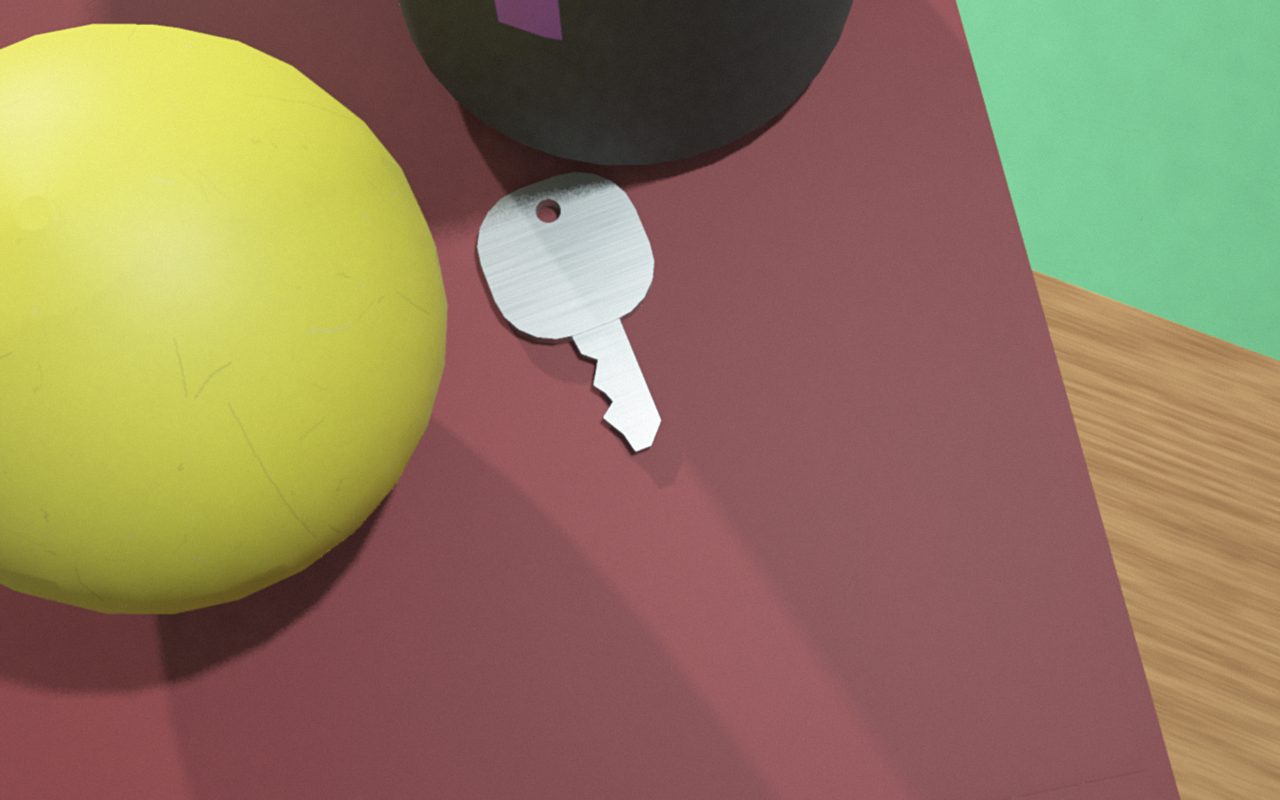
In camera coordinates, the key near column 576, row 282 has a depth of 21 cm.
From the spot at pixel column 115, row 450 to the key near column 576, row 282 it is 9 cm.
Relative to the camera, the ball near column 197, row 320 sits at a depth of 14 cm.
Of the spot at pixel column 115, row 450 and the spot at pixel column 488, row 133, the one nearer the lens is the spot at pixel column 115, row 450.
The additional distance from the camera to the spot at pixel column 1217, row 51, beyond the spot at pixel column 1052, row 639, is 151 cm.
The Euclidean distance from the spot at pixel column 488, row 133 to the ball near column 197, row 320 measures 9 cm.
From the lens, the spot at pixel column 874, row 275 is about 22 cm away.
